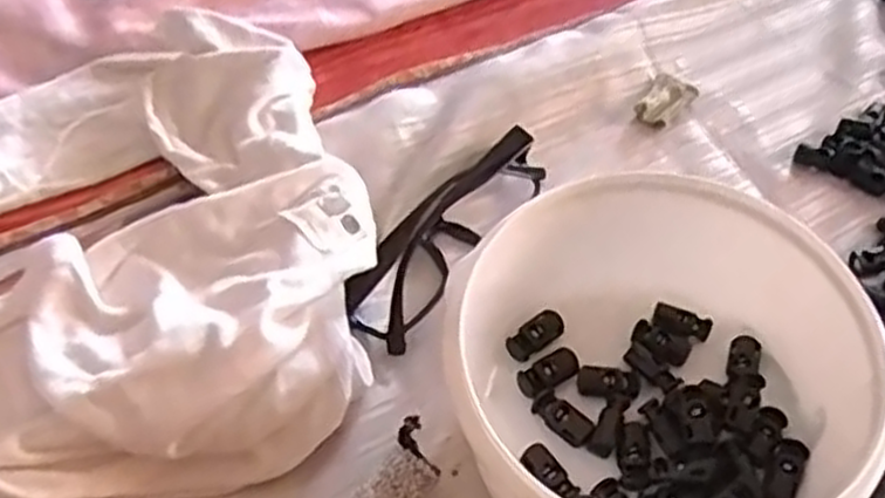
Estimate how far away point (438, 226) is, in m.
0.397
